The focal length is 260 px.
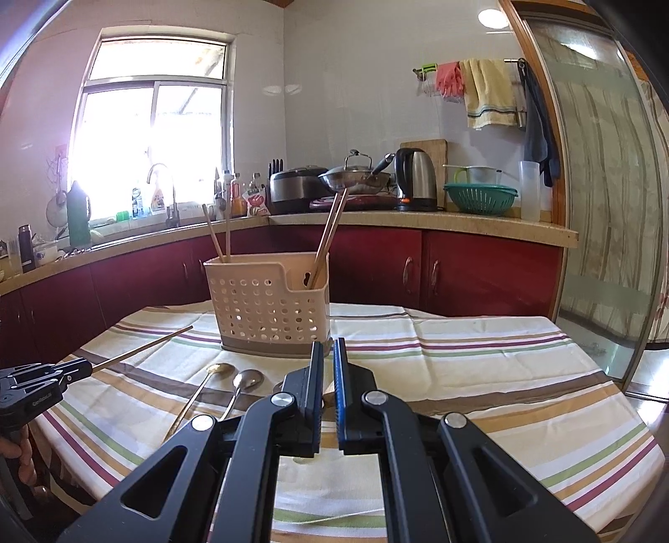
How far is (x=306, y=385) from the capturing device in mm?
85

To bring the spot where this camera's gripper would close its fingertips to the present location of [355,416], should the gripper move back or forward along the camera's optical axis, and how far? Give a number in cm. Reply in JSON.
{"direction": "back", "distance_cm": 6.0}

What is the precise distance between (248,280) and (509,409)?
37.3cm

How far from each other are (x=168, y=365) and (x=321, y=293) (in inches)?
10.62

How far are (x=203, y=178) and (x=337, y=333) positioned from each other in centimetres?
146.6

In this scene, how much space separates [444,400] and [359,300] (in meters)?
0.591

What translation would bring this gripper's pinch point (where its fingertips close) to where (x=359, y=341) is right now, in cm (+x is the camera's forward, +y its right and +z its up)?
(27.4, 5.1, -5.2)

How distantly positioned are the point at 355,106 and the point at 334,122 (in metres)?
0.184

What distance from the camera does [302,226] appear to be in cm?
96.1

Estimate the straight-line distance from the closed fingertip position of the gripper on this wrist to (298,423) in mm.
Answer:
62

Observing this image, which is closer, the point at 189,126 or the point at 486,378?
the point at 486,378

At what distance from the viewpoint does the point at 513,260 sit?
1.600 feet

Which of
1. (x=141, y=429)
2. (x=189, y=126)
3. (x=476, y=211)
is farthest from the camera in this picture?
(x=189, y=126)

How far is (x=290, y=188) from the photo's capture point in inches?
45.32

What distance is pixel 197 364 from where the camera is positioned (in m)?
0.348

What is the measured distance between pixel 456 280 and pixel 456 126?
818 mm

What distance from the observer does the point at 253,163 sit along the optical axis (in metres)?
1.572

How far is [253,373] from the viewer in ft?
1.042

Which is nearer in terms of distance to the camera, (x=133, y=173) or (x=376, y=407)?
(x=376, y=407)

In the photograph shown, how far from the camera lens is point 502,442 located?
175 mm

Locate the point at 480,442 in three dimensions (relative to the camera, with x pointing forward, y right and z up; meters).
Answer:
(0.048, 0.040, -0.041)

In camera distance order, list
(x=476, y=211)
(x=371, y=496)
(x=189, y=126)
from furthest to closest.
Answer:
(x=189, y=126) → (x=476, y=211) → (x=371, y=496)

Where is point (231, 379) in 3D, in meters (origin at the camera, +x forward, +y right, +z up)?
(0.315, -0.130, -0.126)

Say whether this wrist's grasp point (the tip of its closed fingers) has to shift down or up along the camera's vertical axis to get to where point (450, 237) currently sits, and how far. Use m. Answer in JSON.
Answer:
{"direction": "up", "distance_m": 0.159}

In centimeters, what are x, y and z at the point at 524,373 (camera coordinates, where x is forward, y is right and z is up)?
(26.4, 27.7, -12.3)

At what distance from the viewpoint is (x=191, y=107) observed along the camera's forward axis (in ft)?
4.050

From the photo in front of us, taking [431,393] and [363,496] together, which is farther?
[431,393]
